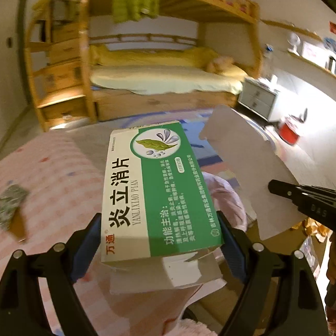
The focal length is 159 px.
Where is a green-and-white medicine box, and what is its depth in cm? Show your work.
Pixel: (156, 191)
Edge pixels: (102, 198), (205, 183)
Size in the image = √((205 − 102)² + (198 − 183)²) = 104 px
Actual size ≈ 7.3 cm
Distance = focal length × actual size / size in the image = 159 × 7.3 / 104 = 11.2 cm
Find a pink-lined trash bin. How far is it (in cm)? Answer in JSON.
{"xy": [227, 195], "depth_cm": 43.6}
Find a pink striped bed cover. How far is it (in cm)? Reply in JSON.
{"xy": [60, 165], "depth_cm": 25.9}
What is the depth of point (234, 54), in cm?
157.5
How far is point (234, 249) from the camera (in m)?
0.070
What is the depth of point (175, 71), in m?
1.349
